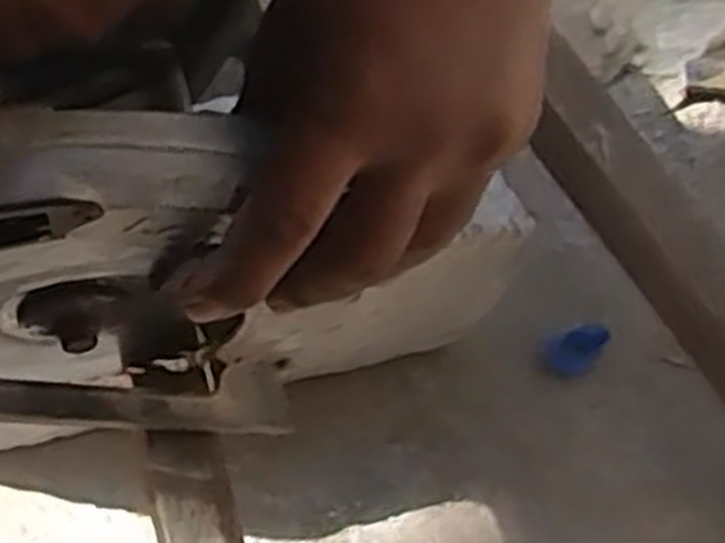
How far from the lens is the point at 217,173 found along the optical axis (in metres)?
0.305

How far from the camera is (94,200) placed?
0.279 metres

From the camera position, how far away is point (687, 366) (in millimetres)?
781

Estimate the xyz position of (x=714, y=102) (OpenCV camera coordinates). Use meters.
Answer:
(0.250, -0.123, 0.853)

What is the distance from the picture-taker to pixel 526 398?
29.74 inches

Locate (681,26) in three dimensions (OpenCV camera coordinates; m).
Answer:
(0.240, -0.190, 0.904)

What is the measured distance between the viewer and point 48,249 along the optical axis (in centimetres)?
29.8

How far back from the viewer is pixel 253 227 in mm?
302

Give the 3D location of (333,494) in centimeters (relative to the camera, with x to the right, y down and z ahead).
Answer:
(-2.1, 15.3, 70.3)

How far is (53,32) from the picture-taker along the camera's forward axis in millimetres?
283

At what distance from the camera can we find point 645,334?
0.788 meters

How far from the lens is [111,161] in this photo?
285 millimetres

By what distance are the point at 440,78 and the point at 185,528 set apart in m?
0.236

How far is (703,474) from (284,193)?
0.546m
